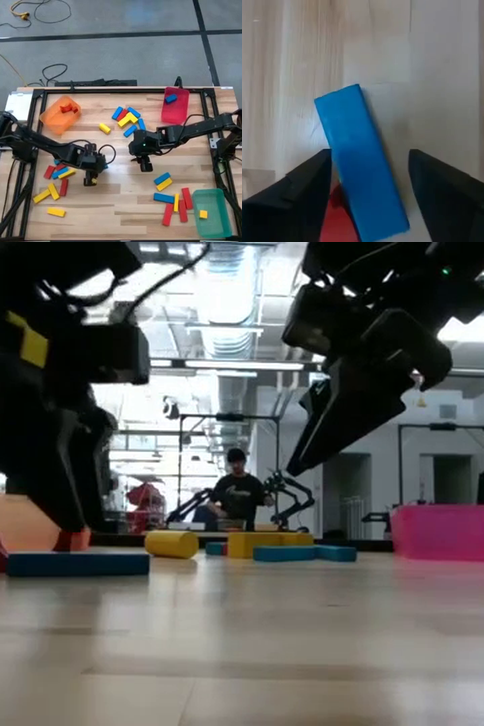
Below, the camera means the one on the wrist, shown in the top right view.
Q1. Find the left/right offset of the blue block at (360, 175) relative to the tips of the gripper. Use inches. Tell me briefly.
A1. Estimate: 0.2 inches to the left.

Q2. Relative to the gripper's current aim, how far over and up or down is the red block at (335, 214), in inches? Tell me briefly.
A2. Adjust 0.8 inches to the left and 1.6 inches down.

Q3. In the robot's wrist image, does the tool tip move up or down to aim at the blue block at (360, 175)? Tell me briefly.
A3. In the picture, down.

